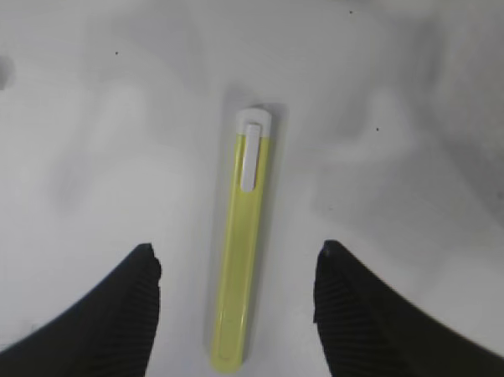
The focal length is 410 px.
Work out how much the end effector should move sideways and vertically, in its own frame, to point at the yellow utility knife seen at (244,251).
0.5 cm right; 3.8 cm down
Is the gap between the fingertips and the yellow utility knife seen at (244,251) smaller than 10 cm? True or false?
true
